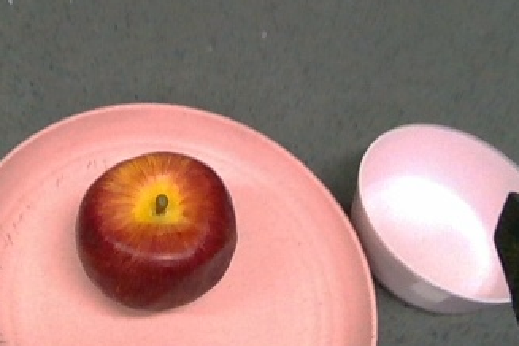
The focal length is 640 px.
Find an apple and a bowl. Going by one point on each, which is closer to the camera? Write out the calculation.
Apple: at (156, 219), depth ≈ 29.5 cm
Bowl: at (434, 183), depth ≈ 42.2 cm
Compare the depths: 29.5 < 42.2
Closer to the camera: apple
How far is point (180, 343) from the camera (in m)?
0.328
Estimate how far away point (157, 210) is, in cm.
29.7
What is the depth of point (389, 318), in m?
0.363
